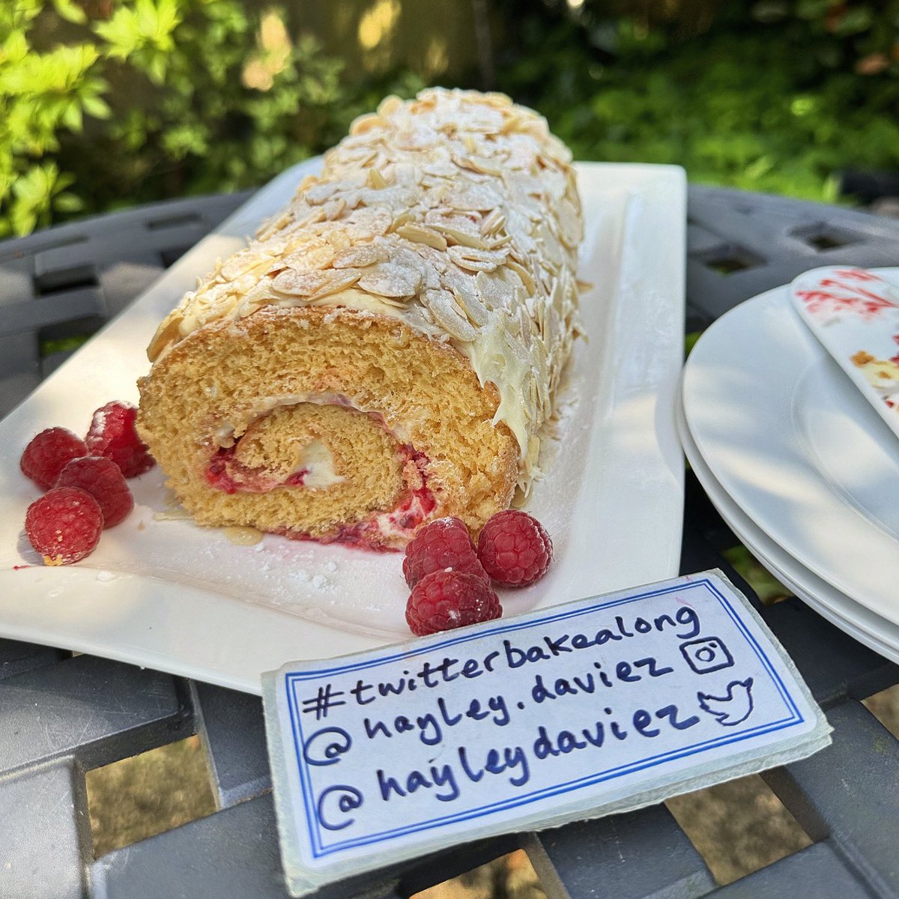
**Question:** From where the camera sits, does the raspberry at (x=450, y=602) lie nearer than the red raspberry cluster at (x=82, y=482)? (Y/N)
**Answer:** Y

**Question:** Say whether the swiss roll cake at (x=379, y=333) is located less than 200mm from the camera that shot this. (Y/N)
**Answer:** N

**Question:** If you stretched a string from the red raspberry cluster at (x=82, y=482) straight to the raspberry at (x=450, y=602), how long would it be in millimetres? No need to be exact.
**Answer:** 104mm

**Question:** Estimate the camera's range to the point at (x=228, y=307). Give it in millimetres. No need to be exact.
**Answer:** 333mm

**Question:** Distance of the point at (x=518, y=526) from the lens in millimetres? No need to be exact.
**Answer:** 309mm

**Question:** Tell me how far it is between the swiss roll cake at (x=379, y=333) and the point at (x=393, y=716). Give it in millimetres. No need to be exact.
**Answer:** 102mm

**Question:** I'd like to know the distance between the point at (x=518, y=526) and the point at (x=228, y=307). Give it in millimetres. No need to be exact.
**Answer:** 91mm

